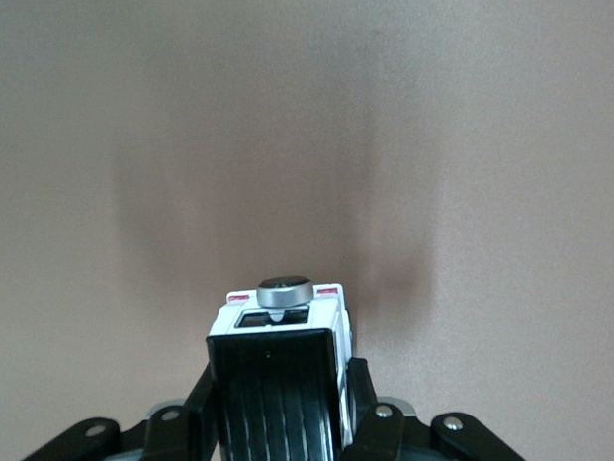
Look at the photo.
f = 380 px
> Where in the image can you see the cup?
not found
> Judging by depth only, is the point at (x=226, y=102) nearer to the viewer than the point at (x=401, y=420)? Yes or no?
no
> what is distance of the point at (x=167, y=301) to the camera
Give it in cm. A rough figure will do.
18
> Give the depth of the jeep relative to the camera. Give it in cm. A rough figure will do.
13
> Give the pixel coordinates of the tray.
not in the image
